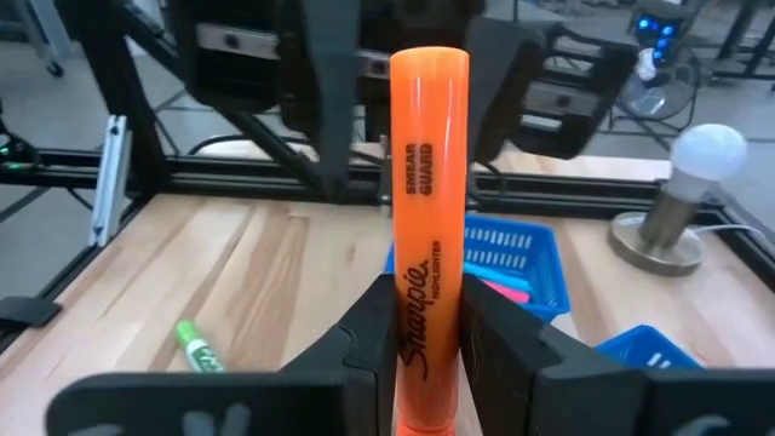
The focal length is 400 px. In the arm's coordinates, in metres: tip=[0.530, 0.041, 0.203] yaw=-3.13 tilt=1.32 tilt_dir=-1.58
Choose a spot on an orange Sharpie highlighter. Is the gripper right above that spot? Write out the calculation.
Orange Sharpie highlighter: pixel (426, 182)
Going straight down, the gripper lands at: (427, 287)
Offset right in the picture ≈ -0.005 m
Offset up in the picture ≈ -0.005 m, ignoring height (the point only appears above the landing spot because of the viewpoint)
Picture right, in the arm's axes = (cos(yaw), sin(yaw)) = (cos(-3.13), sin(-3.13)) = (-1.000, -0.012)
Picture up, in the arm's axes = (-sin(yaw), cos(yaw)) = (0.012, -1.000)
Move = offset right × picture right + offset up × picture up = -0.005 × (-1.000, -0.012) + (-0.005) × (0.012, -1.000) = (0.005, 0.005) m
New position = tip + move = (0.530, 0.041) + (0.005, 0.005) = (0.535, 0.046) m
Distance to move = √(0.005² + 0.005²) = 0.007 m
Lined up (within 0.02 m)? 0.007 < 0.02, so yes
